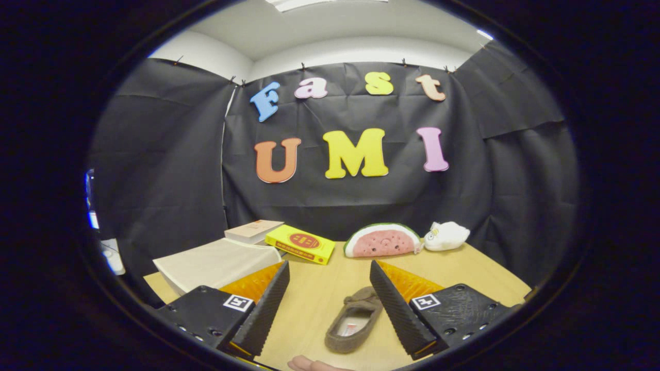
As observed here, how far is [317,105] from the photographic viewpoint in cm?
96.2

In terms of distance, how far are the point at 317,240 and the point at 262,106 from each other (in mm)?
1145

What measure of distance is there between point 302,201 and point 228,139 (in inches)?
32.20

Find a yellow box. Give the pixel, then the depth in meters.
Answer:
[300, 243], 0.605 meters

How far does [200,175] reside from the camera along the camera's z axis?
2.826ft

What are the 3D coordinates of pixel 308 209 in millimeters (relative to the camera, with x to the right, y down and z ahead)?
(-159, 144, 970)

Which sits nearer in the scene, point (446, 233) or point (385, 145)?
point (446, 233)

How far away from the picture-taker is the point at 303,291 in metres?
0.379

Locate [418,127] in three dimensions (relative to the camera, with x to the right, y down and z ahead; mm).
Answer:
(514, -426, 858)

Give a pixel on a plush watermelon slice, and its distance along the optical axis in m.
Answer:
(382, 240), 0.571 m

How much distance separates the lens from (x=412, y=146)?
865 millimetres

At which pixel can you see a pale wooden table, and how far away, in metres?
[330, 288], 0.393 metres

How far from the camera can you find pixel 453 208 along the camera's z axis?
819mm

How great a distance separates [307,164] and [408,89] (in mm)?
912

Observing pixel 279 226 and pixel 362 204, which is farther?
pixel 362 204

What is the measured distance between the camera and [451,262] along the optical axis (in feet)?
1.358

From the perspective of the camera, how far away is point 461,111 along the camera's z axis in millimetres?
783

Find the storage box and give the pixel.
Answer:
[219, 265]

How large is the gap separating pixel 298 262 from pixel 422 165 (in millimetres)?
844

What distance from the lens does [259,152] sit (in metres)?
1.039

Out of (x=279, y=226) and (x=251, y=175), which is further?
(x=251, y=175)

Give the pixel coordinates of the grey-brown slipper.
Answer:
(355, 320)

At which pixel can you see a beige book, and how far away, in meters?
[253,231], 0.635 meters
